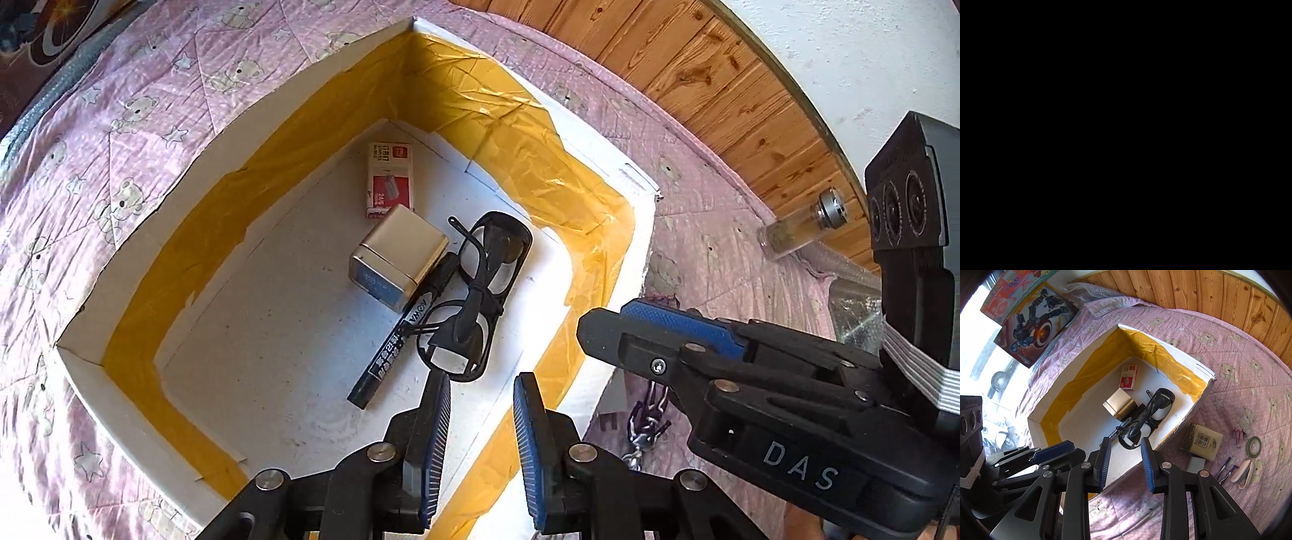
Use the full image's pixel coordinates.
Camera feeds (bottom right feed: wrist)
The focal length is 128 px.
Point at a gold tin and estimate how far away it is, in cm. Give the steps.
Pixel: (1121, 403)
Edge pixels: (1110, 413), (1129, 395)
Apparent span = √((1129 - 1110)² + (413 - 395)²) = 26 px
Actual span ≈ 5.2 cm
Depth = focal length · actual span / apparent span = 128 · 5.2 / 26 = 25.6 cm
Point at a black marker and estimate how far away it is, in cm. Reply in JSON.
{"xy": [1124, 426], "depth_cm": 27.1}
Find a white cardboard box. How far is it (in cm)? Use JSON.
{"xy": [1201, 368], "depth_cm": 15.0}
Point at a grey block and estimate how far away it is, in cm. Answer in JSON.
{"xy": [1195, 463], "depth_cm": 19.4}
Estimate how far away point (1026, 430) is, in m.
0.408
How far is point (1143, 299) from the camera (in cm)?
40.9
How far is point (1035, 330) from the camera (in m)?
0.472
